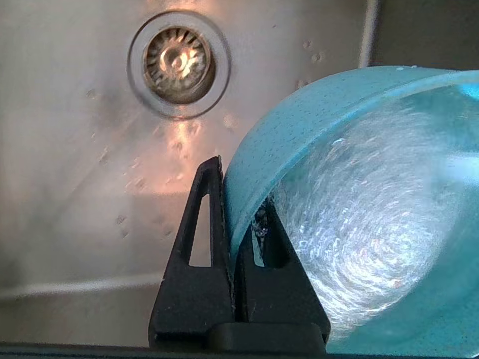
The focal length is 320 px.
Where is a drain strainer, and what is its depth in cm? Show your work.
Position in the image: (178, 54)
Endpoints: (128, 65), (228, 65)
Size in pixels = 228 - 128 = 100 px
True size ≈ 11.4 cm
Depth = focal length * true size / size in pixels = 320 * 11.4 / 100 = 36.5 cm
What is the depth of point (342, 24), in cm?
39.0
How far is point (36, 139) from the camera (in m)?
0.342
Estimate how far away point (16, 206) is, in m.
0.356
